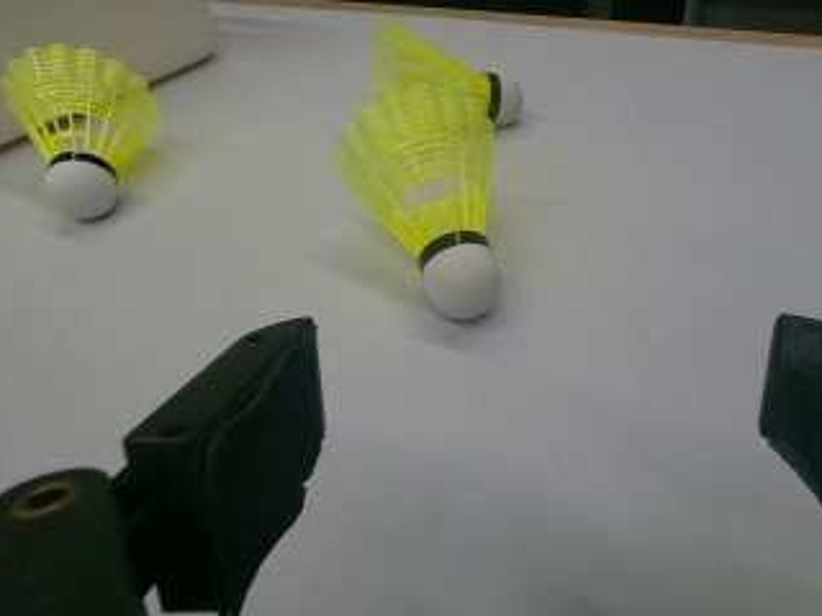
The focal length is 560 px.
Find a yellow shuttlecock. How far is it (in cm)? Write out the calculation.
Location: (80, 103)
Endpoints: (34, 145), (149, 94)
Size in pixels = √((149 - 34)² + (145 - 94)²) = 126 px
Actual size ≈ 5.9 cm
Distance from the camera = focal length · actual size / size in pixels = 560 · 5.9 / 126 = 26.2 cm
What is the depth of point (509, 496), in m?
0.146
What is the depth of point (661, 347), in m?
0.182
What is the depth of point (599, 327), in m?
0.191
